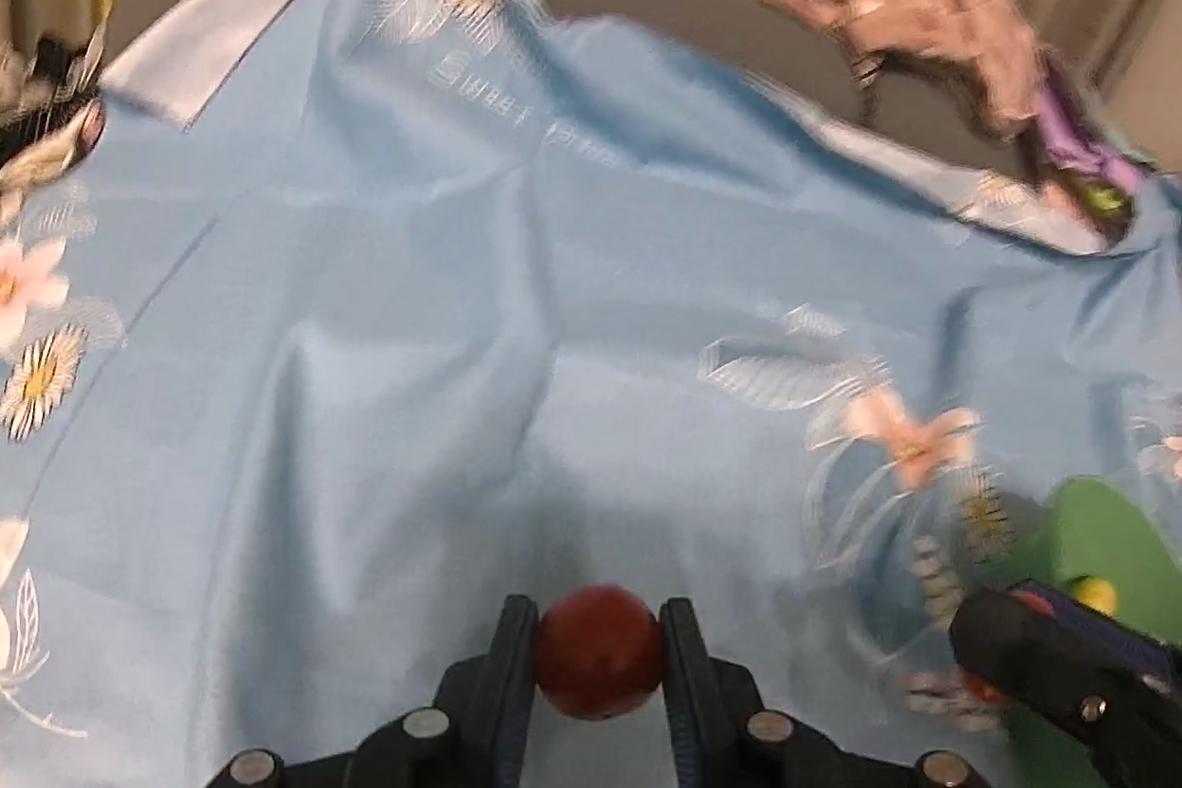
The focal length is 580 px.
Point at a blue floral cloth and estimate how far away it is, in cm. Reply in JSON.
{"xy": [479, 301], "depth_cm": 24.9}
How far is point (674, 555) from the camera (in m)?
0.24
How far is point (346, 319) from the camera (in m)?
0.23
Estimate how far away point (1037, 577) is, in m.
0.20
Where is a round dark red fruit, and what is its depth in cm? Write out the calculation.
Position in the image: (600, 647)
Opposite edges: (599, 585), (599, 719)
Size in the image = 719 − 585 = 134 px
True size ≈ 2.7 cm
Distance from the camera = focal length × true size ÷ size in the image = 580 × 2.7 ÷ 134 = 11.7 cm
